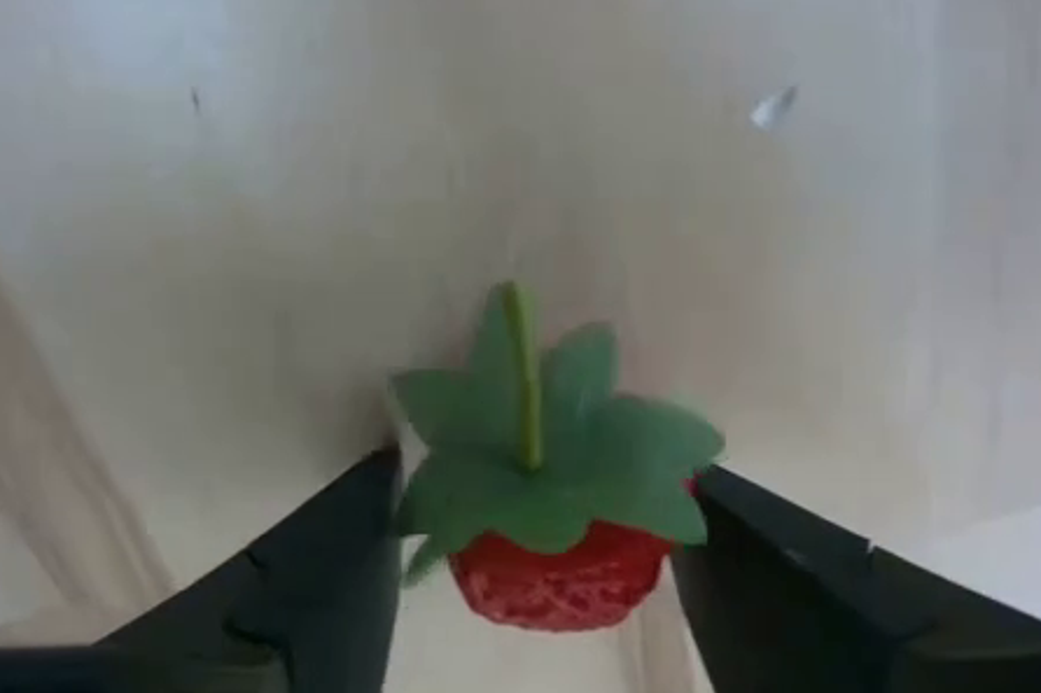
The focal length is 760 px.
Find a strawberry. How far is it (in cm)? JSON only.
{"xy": [549, 549], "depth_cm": 9.0}
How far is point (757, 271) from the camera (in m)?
0.104
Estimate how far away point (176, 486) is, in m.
0.108
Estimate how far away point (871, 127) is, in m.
0.098
